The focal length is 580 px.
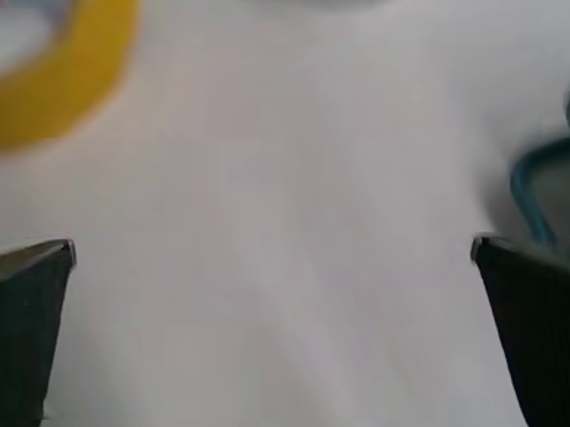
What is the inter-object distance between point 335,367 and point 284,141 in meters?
0.087

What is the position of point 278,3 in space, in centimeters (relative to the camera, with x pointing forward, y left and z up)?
(25.5, 0.3, 9.3)

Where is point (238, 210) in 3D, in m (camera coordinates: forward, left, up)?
(0.212, 0.017, 0.001)

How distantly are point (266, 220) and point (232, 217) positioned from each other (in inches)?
0.49

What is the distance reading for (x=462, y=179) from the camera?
21.5 centimetres

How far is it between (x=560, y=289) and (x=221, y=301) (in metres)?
0.136

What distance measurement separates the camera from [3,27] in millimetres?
233

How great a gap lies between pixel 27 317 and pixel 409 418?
0.136 metres

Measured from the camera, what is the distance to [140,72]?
0.236m

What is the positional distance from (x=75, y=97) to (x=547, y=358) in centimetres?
18.9

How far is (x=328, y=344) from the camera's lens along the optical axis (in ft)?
0.630

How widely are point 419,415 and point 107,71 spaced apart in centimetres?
16.8

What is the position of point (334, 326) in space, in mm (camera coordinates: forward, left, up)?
(194, -16, -38)

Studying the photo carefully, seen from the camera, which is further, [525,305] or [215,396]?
[215,396]

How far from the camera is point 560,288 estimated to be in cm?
7.7

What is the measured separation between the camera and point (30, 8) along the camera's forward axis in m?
0.234

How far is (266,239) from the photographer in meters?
0.207

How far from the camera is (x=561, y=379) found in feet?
0.250

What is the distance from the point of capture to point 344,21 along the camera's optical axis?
251 millimetres
